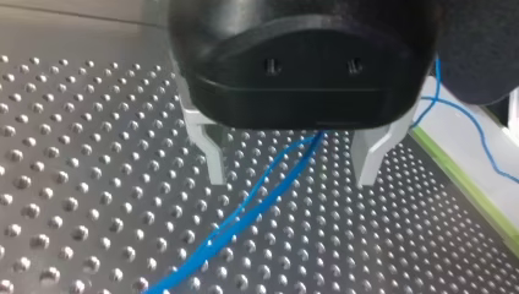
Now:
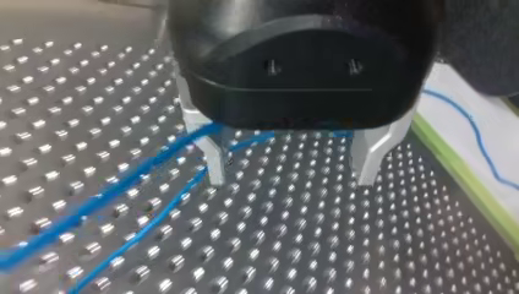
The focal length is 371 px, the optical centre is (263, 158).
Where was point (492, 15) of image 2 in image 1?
[473, 32]
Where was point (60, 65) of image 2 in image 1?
[130, 86]
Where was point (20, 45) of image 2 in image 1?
[96, 69]
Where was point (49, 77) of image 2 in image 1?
[125, 96]
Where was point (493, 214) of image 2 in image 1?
[483, 208]
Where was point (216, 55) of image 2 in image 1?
on the gripper
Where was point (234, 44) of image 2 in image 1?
on the gripper
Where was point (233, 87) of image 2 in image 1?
on the gripper
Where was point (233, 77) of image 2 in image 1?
on the gripper
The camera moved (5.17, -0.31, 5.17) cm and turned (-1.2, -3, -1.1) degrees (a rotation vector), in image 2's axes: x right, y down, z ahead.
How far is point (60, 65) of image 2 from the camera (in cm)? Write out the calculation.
In image 1: (130, 86)
Lens distortion: small
With the camera's turn undone = (130, 86) rotated by (1.2, 3, 1.1) degrees = (152, 77)
Disparity in x = 152 - 60 = 92 px
Pixels from centre = 152 - 263 = -111 px
Depth = (focal length * move right - pixels from centre * move ahead) / disparity = (371 * 5.17 - (-111) * 5.17) / 92 = (1918.07 - (-573.87)) / 92 = 2491.94 / 92 = 27.1 cm
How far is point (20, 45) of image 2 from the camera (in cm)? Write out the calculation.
In image 1: (96, 69)
Lens distortion: small
With the camera's turn undone = (96, 69) rotated by (1.2, 3, 1.1) degrees = (120, 60)
Disparity in x = 120 - 20 = 100 px
Pixels from centre = 120 - 263 = -143 px
Depth = (focal length * move right - pixels from centre * move ahead) / disparity = (371 * 5.17 - (-143) * 5.17) / 100 = (1918.07 - (-739.31)) / 100 = 2657.38 / 100 = 26.6 cm
